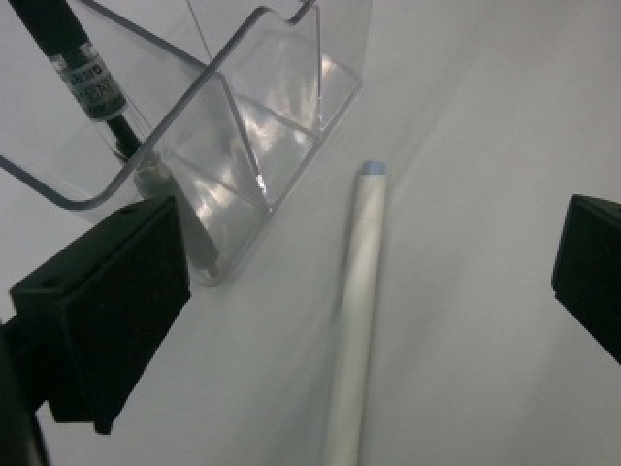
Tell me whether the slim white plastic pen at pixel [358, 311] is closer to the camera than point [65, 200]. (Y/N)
N
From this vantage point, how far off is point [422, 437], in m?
0.163
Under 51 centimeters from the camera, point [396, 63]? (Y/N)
Y
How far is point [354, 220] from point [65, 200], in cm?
11.6
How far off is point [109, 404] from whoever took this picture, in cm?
6.8
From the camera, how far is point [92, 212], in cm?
8.7
